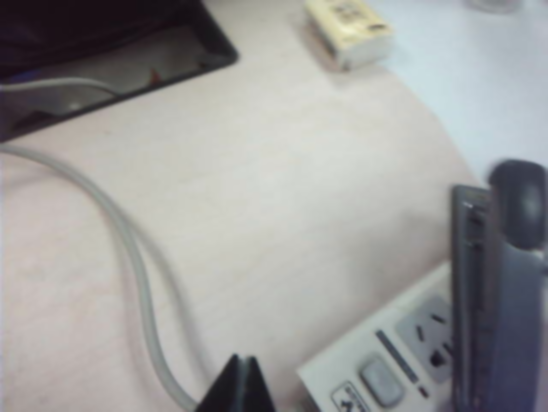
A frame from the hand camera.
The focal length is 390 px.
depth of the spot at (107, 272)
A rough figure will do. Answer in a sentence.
Seen from the camera, the spot at (107, 272) lies at a depth of 26 centimetres.
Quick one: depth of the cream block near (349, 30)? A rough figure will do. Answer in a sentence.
Measured from the camera, the cream block near (349, 30) is 34 centimetres away.
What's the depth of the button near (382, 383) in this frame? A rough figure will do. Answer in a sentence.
The camera depth at the button near (382, 383) is 19 centimetres.
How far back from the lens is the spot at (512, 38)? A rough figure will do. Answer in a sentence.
The spot at (512, 38) is at a depth of 38 centimetres.
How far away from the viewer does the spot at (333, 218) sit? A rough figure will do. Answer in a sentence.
The camera depth at the spot at (333, 218) is 28 centimetres.
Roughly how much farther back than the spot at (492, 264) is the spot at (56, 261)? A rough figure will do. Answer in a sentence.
From the camera, the spot at (56, 261) is more distant than the spot at (492, 264) by 7 centimetres.
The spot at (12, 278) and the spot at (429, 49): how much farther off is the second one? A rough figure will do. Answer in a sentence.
The depth of the spot at (429, 49) minus the depth of the spot at (12, 278) comes out to 12 centimetres.
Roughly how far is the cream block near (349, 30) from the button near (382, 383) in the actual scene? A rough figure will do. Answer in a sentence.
The straight-line distance between the cream block near (349, 30) and the button near (382, 383) is 28 centimetres.
